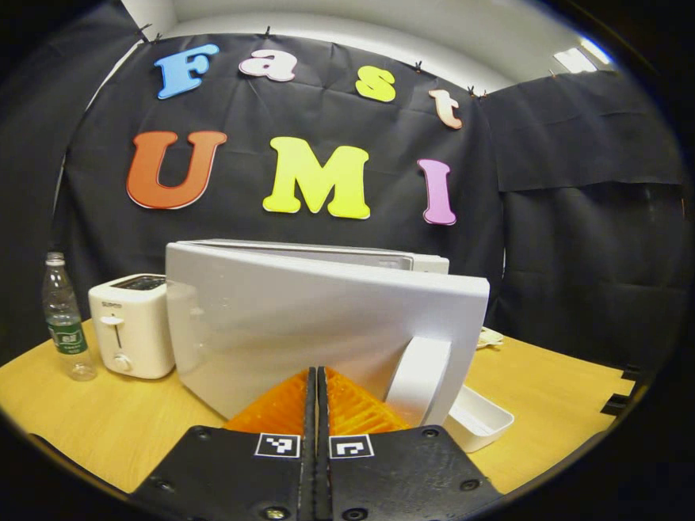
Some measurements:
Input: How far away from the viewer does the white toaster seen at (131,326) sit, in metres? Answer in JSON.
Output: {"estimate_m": 0.235}
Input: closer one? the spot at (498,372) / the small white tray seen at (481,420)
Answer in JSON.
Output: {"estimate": "small white tray seen at (481,420)"}
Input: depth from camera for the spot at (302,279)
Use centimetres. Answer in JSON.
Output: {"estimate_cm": 15.7}
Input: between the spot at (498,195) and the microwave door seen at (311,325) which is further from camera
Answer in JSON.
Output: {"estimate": "spot at (498,195)"}
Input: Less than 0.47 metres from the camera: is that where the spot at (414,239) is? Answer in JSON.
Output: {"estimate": false}
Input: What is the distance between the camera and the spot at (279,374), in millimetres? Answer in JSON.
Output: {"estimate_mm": 169}
